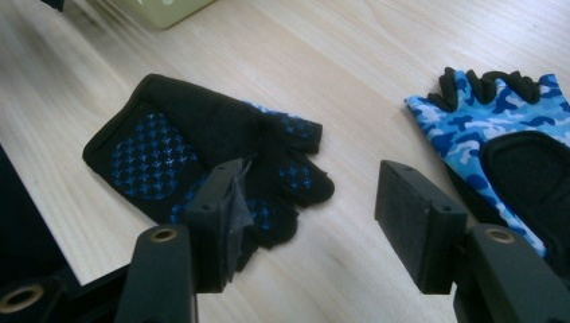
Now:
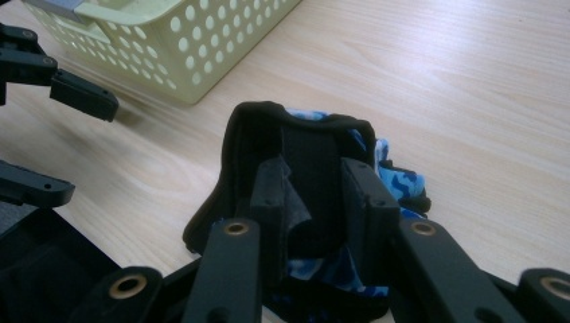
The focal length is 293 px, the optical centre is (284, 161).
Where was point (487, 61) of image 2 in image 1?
[523, 53]
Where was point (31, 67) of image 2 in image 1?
moved
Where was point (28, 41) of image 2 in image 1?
moved
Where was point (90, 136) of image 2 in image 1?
[44, 39]
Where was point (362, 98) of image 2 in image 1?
[353, 64]
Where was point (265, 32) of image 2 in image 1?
out of view
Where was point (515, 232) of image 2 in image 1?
hidden
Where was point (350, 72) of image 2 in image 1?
[351, 30]
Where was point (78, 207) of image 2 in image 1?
[5, 112]
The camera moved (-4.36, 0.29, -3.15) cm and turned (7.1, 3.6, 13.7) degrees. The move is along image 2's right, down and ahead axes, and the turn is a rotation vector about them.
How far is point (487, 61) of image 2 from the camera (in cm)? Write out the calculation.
Same point in image 1: (523, 53)
Lens distortion: small
Corrected for the turn = (523, 53) rotated by (-7.1, -3.6, -13.7) degrees = (459, 50)
Parallax in x = 459 - 487 = -28 px
Pixels from centre = 459 - 284 = 175 px
Depth = (focal length × move right - pixels from centre × move ahead) / parallax = (293 × (-4.36) - 175 × (-3.15)) / (-28) = (-1277.48 - (-551.25)) / (-28) = -726.23 / (-28) = 25.9 cm
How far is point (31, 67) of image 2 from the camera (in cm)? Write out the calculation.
Same point in image 1: it moved, so can't triangulate
Depth ≈ 18.0 cm
